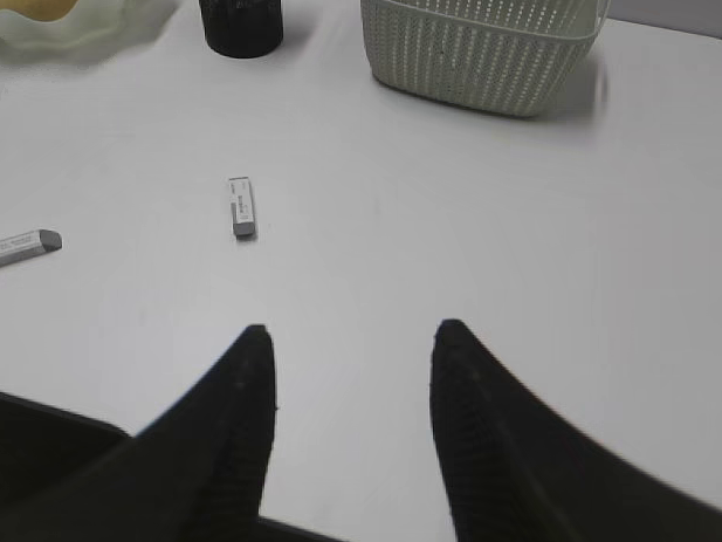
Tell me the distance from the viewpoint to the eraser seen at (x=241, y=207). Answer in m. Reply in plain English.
From where the picture was taken, the eraser seen at (x=241, y=207) is about 0.412m away.
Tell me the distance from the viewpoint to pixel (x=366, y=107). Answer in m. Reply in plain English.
From where the picture was taken, pixel (x=366, y=107) is about 0.502m away.
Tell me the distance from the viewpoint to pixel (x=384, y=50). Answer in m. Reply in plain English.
From where the picture was taken, pixel (x=384, y=50) is about 0.486m away.
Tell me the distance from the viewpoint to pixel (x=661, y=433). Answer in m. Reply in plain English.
From where the picture was taken, pixel (x=661, y=433) is about 0.343m away.
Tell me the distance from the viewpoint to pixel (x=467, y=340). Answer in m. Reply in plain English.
From where the picture was taken, pixel (x=467, y=340) is about 0.109m away.
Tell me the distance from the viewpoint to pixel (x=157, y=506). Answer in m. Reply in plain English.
From where the picture was taken, pixel (x=157, y=506) is about 0.062m away.
